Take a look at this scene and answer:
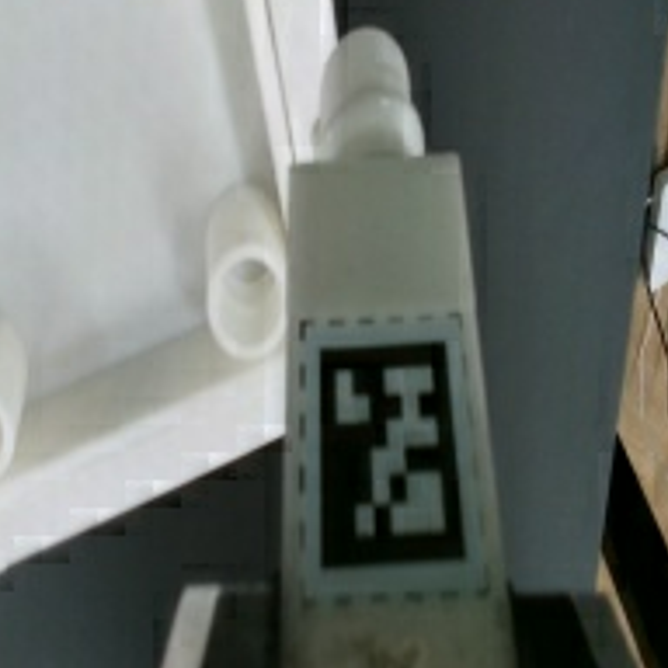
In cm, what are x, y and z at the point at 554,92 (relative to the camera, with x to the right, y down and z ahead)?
(9.8, -6.0, 24.1)

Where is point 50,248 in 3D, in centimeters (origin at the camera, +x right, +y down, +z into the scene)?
(-11.4, -1.9, 22.6)

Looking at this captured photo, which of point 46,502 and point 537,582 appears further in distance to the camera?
point 537,582

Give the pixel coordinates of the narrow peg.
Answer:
[370, 92]

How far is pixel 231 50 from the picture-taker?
0.208m

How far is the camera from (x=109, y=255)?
231 mm

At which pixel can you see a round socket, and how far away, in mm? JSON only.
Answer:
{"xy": [248, 290], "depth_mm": 234}

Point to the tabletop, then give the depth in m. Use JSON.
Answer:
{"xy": [133, 126], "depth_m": 0.213}

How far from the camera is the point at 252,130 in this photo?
0.221 m

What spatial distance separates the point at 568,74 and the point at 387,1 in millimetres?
86

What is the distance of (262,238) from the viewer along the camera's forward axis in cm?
21.8

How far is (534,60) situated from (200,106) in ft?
0.459

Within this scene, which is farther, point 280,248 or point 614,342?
point 614,342

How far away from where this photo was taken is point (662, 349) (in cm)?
144.6

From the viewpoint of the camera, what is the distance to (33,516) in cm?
24.2

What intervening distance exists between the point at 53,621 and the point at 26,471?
0.088 meters

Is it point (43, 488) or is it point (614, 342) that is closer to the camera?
point (43, 488)

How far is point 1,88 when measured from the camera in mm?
200

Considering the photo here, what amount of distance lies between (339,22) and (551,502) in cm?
23.0

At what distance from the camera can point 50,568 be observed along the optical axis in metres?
0.292
